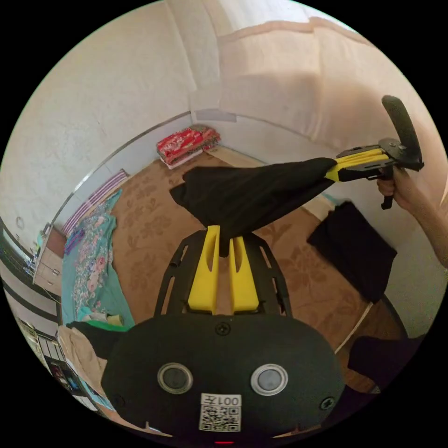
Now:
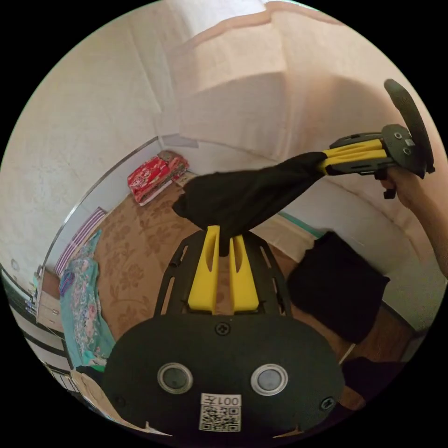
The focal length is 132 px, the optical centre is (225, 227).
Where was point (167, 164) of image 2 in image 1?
[201, 134]
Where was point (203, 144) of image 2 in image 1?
[242, 119]
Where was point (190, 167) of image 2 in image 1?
[221, 141]
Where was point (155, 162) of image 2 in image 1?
[187, 132]
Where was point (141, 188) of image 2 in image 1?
[174, 151]
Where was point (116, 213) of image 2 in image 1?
[140, 175]
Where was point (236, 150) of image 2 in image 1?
[275, 127]
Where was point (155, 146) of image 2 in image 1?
[186, 120]
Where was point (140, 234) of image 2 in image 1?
[168, 191]
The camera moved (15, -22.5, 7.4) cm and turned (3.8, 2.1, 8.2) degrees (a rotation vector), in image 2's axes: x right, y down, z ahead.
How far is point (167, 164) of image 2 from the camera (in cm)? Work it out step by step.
Match in image 1: (201, 134)
Lens distortion: too large to triangulate
Depth: about 118.9 cm
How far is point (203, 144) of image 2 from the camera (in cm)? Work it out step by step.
Match in image 1: (242, 119)
Lens distortion: too large to triangulate
Depth: about 86.0 cm
